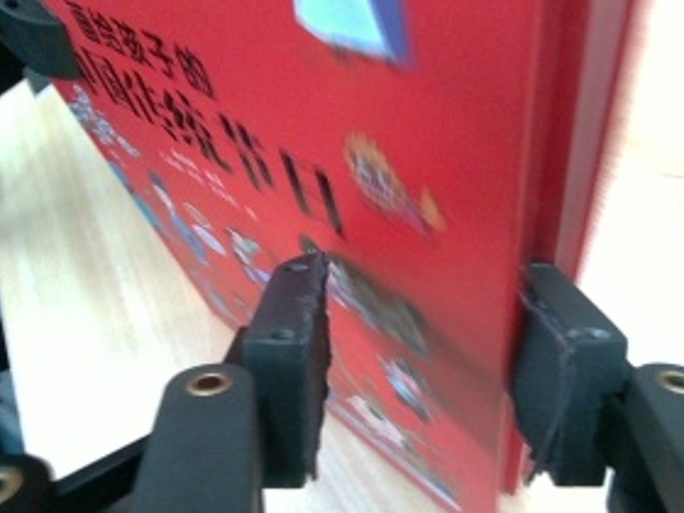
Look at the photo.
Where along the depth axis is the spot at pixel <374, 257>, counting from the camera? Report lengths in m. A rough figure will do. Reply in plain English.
0.09 m, roughly.
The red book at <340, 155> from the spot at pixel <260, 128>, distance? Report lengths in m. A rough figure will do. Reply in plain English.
My estimate is 0.02 m.
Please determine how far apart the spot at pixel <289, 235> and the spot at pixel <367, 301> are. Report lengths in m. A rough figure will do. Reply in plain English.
Close to 0.03 m.
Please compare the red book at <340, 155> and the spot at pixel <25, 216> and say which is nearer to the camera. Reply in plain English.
The red book at <340, 155> is nearer.
